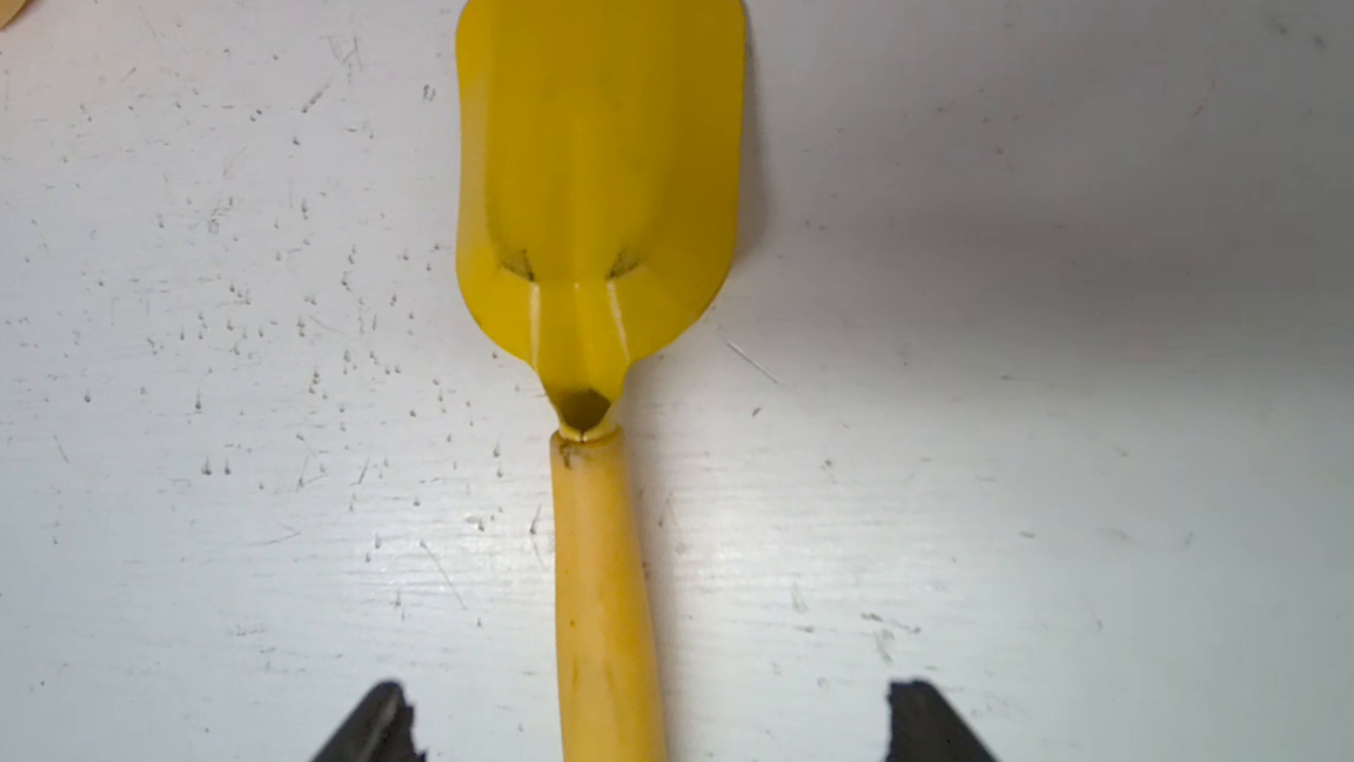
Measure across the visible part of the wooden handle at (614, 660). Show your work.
Actual span ≈ 2.2 cm
Endpoints: (558, 665), (657, 657)
Apparent span = √((657 − 558)² + (665 − 657)²) = 99 px
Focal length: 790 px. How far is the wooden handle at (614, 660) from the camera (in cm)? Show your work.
Distance = focal length × actual span ÷ apparent span = 790 × 2.2 ÷ 99 = 17.6 cm
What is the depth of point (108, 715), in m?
0.23
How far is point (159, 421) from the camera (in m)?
0.22
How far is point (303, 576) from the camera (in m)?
0.21
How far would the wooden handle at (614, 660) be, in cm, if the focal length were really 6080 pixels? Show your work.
Distance = focal length × actual span ÷ apparent span = 6080 × 2.2 ÷ 99 = 135.1 cm
